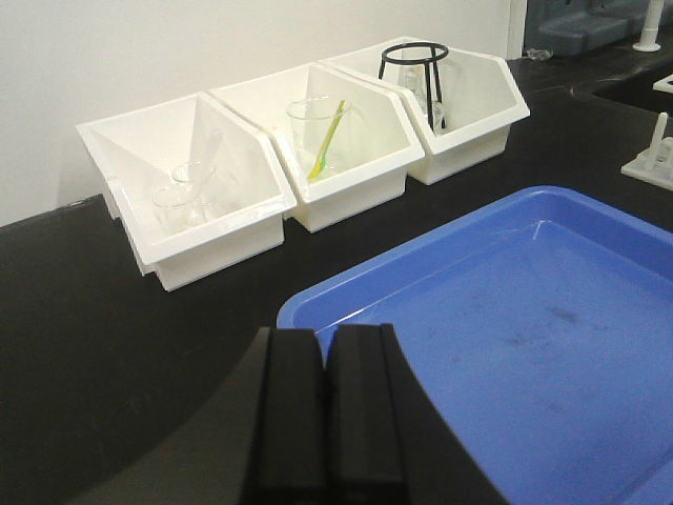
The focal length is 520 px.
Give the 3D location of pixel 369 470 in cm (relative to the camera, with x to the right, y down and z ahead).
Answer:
(0.6, 3.3, 7.1)

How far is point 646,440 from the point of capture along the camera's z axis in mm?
330

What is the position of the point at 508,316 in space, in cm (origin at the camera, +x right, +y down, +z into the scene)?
(15.0, 7.0, 43.5)

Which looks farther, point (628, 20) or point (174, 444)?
point (628, 20)

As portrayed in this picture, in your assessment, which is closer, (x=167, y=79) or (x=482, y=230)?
(x=482, y=230)

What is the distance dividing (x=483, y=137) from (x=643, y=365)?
13.00 inches

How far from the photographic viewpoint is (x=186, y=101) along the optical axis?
64.2 cm

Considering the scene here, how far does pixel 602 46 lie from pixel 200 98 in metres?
0.76

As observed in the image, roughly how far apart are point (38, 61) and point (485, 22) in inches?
28.34

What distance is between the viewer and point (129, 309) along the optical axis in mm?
491

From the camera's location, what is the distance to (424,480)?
69 mm

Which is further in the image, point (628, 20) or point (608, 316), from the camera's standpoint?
point (628, 20)

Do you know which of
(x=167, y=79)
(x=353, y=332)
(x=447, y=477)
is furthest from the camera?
(x=167, y=79)

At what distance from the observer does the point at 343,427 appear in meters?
0.08

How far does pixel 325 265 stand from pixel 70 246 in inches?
11.90

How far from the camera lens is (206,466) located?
67mm

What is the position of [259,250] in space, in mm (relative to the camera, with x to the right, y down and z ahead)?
(-72, 20, 540)

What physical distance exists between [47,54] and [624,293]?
2.117 feet

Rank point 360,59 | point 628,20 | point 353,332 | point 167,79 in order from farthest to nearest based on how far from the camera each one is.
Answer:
point 628,20 > point 360,59 > point 167,79 > point 353,332

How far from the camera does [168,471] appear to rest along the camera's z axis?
0.216 ft

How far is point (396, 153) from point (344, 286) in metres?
0.19

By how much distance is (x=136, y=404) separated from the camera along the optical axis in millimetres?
400

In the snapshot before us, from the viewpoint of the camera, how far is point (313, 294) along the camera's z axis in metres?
0.43
